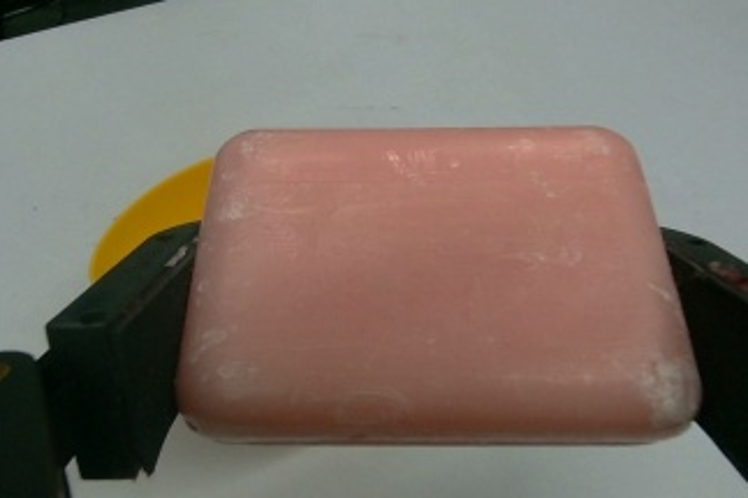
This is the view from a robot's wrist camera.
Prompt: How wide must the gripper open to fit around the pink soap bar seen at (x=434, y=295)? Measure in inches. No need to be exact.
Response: About 2 inches, judging by the image.

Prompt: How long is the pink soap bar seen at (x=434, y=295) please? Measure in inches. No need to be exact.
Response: About 3 inches.

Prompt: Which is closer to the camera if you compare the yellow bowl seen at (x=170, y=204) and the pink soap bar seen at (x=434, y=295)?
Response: It looks like the pink soap bar is nearer.

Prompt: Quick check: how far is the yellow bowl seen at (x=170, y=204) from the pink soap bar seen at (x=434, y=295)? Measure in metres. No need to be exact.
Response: Approximately 0.15 metres.

